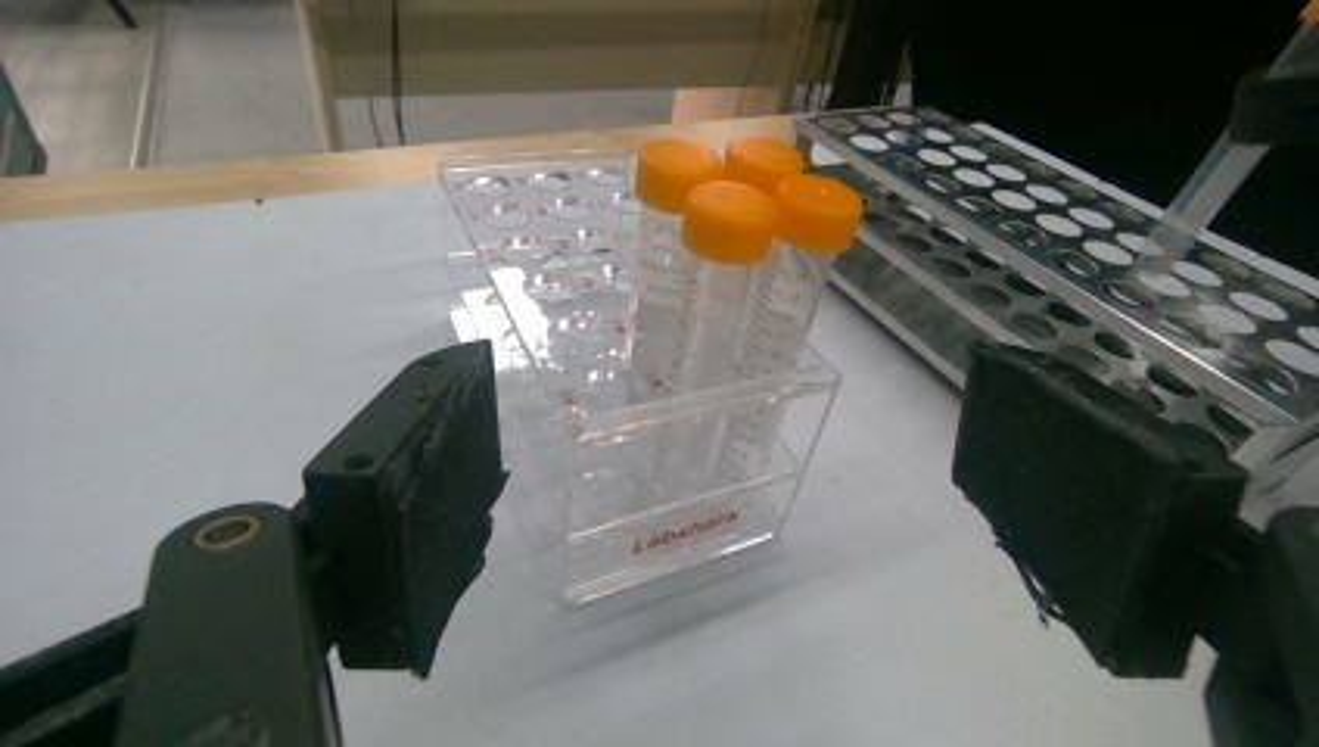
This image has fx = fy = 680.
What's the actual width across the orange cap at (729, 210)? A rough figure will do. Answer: 0.02 m
